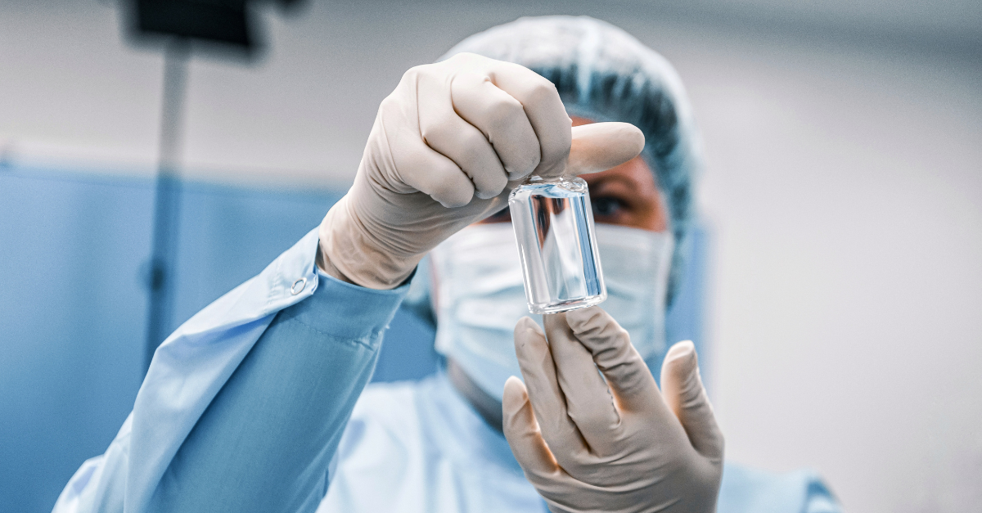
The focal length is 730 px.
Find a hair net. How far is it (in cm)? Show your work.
Position in the image: (610, 96)
Edges: (521, 18), (691, 177)
Apparent span = sqrt((691 - 521)^2 + (177 - 18)^2) = 233 px
Actual span ≈ 16.7 cm
Depth = focal length * actual span / apparent span = 730 * 16.7 / 233 = 52.3 cm
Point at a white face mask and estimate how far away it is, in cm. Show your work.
Position in the image: (501, 296)
Edges: (434, 308), (668, 278)
Apparent span = sqrt((668 - 434)^2 + (308 - 278)^2) = 236 px
Actual span ≈ 15.7 cm
Depth = focal length * actual span / apparent span = 730 * 15.7 / 236 = 48.6 cm
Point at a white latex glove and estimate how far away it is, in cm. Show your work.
Position in the image: (453, 162)
Edges: (321, 242), (560, 101)
Apparent span = sqrt((560 - 321)^2 + (242 - 101)^2) = 277 px
Actual span ≈ 11.2 cm
Depth = focal length * actual span / apparent span = 730 * 11.2 / 277 = 29.5 cm
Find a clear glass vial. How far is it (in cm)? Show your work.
Position in the image: (556, 244)
Edges: (544, 178), (569, 308)
Apparent span = sqrt((569 - 544)^2 + (308 - 178)^2) = 132 px
Actual span ≈ 5.7 cm
Depth = focal length * actual span / apparent span = 730 * 5.7 / 132 = 31.5 cm
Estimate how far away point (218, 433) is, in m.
0.31
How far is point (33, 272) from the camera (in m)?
0.67
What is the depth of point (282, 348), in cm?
30.8
